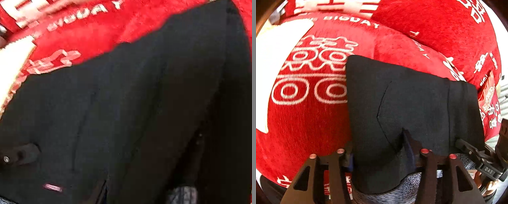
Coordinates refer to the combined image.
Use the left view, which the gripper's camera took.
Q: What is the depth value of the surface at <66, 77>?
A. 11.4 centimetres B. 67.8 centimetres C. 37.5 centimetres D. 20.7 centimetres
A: D
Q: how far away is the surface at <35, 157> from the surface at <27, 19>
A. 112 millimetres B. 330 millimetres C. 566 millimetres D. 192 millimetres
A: C
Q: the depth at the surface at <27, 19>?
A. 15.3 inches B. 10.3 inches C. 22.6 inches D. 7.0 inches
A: C
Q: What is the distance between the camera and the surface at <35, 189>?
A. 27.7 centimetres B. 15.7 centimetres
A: B
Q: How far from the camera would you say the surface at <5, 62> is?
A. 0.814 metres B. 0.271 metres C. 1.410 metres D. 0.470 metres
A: D
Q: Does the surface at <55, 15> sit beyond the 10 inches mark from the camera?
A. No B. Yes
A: B
